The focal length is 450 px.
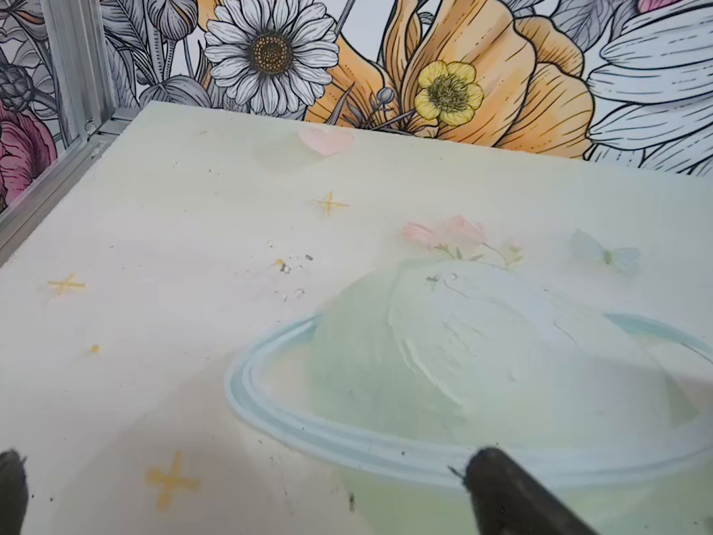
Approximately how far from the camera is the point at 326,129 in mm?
435

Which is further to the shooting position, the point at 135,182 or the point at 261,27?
the point at 261,27

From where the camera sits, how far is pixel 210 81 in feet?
1.418

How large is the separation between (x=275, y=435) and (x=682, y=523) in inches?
6.69

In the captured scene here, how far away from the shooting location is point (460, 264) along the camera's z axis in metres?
0.329

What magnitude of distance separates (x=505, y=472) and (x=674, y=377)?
9.46 inches

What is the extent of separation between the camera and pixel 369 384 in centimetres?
24.5

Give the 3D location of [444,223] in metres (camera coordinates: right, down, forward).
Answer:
(0.061, -0.032, 0.357)

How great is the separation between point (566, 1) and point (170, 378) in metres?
0.391

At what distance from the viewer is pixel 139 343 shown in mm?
232

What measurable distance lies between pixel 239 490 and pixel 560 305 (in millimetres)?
221

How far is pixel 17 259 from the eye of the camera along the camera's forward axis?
0.251 m

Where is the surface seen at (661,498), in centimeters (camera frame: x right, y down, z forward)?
(12.5, 9.0, 23.8)

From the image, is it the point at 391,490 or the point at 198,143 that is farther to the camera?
the point at 198,143

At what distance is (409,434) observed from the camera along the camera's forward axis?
229mm

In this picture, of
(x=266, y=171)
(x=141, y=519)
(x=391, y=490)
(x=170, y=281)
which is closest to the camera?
(x=141, y=519)

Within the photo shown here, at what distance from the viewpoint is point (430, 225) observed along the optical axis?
354 mm

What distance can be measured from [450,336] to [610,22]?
11.18 inches

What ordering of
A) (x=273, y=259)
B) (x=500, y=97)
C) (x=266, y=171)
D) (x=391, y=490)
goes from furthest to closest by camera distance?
(x=500, y=97)
(x=266, y=171)
(x=273, y=259)
(x=391, y=490)

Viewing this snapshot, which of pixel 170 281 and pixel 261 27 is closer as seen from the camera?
pixel 170 281

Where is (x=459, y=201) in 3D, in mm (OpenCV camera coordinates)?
(76, -50, 381)

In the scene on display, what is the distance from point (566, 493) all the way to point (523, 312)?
4.02 inches

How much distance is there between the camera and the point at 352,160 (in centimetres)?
40.1
